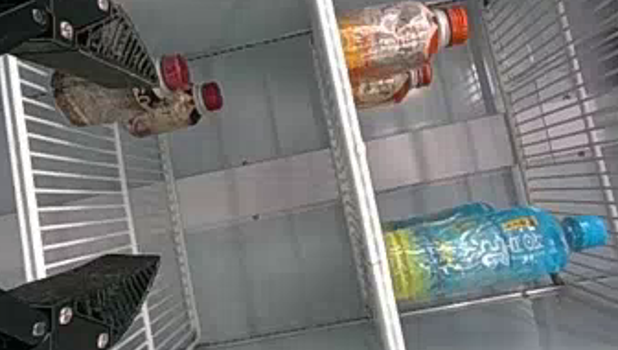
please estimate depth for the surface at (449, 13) roughly 38.1 centimetres
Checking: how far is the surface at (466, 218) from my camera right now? roughly 38.3 centimetres
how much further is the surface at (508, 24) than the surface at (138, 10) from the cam roughly 13.9 centimetres
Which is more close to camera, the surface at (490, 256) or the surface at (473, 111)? the surface at (490, 256)
